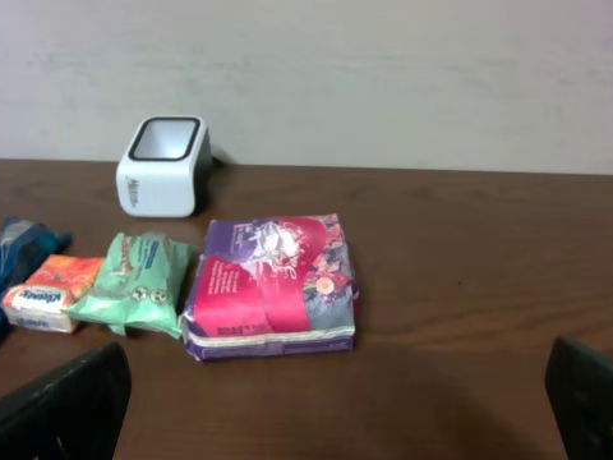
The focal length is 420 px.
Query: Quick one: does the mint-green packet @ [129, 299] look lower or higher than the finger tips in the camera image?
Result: higher
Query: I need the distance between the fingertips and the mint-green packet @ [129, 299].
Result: 26.8 cm
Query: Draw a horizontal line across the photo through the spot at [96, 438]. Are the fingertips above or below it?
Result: above
